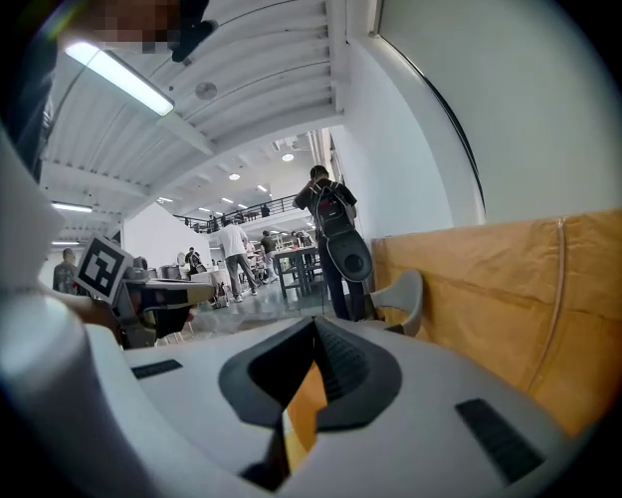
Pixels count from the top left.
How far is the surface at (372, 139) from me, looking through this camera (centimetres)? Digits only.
104.3

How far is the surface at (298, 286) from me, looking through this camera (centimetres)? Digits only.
243.1

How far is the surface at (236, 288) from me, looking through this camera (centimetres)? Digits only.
264.4

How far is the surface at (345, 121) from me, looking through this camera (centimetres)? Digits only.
155.5

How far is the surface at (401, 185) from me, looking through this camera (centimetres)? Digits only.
84.9

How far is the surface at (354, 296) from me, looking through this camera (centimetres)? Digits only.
145.6

